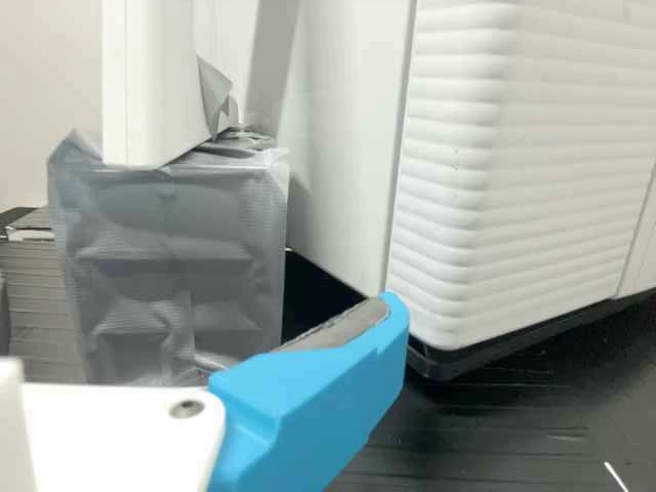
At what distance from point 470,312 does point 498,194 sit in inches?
1.94

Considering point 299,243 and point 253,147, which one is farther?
point 299,243

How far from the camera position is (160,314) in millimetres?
201

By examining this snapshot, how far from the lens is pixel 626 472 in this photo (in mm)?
182

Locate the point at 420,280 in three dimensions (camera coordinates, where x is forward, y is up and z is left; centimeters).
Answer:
(18.6, -1.5, -3.7)

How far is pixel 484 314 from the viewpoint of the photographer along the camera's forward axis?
7.39 inches

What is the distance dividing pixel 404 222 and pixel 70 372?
0.608 feet

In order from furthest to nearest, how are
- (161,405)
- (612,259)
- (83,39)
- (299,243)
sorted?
(83,39) > (299,243) > (612,259) > (161,405)

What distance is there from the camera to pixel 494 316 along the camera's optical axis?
0.192 metres

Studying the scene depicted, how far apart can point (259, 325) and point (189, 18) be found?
5.26 inches

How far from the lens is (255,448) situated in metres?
0.068

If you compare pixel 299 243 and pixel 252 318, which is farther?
pixel 299 243

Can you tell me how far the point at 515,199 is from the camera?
6.78 inches

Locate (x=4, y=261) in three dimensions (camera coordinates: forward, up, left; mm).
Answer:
(354, -13, 257)

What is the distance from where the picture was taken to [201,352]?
0.690ft

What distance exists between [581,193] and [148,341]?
7.92 inches

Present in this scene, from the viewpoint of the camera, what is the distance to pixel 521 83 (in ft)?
0.506

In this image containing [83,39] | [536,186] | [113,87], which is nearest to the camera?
[113,87]

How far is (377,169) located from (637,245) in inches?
5.70

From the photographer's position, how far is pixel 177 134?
17.9cm

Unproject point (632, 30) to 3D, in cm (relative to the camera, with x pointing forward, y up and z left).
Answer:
(17.2, 8.2, -11.5)

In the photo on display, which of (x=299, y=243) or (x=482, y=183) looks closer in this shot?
(x=482, y=183)

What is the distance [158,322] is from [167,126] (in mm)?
88
